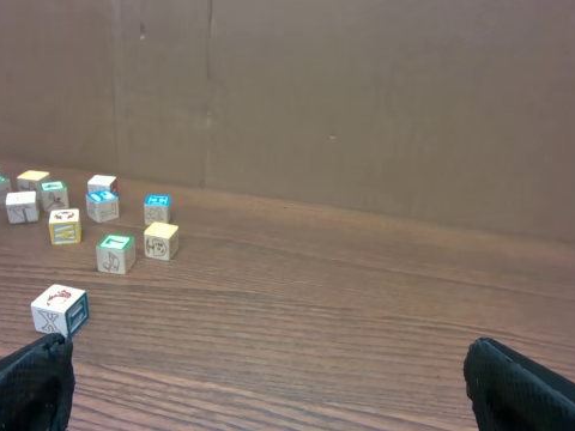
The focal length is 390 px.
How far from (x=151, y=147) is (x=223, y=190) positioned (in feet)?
0.444

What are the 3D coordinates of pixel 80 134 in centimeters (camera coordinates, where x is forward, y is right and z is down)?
(63.2, -34.1, -13.4)

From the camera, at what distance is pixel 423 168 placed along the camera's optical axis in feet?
1.987

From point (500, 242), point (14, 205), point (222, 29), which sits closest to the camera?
point (14, 205)

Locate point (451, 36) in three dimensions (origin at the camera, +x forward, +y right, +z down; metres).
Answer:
(0.527, 0.222, -0.243)

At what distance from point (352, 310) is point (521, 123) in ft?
1.289

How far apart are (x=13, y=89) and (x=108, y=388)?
1.841 feet

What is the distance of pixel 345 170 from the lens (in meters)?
0.617

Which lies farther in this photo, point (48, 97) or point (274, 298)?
point (48, 97)

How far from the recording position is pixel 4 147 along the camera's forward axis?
66.1 cm

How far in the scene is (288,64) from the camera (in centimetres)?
55.7

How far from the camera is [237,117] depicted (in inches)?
23.41

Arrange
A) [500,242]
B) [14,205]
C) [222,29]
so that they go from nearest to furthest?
[14,205], [222,29], [500,242]

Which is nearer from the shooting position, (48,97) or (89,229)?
(89,229)

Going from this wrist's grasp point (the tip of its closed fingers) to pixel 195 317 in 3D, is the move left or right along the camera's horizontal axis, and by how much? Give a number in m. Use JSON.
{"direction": "left", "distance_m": 0.085}

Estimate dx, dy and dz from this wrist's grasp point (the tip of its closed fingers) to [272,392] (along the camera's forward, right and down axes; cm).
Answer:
(20.9, -1.0, 10.4)

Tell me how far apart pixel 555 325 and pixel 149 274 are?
1.470 ft

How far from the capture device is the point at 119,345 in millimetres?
324

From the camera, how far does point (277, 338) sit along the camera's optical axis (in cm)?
35.7

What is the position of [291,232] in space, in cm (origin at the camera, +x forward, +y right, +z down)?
(54.3, 0.6, 2.4)

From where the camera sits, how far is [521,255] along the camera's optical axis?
0.569m

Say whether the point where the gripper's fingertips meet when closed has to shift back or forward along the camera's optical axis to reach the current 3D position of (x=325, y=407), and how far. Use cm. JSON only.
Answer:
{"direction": "forward", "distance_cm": 20.2}

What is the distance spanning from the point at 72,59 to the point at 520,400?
686mm

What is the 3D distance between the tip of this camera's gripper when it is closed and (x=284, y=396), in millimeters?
232

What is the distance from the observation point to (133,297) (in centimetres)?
38.0

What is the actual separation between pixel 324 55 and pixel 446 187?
0.911 feet

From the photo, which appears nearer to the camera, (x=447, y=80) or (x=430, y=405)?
(x=430, y=405)
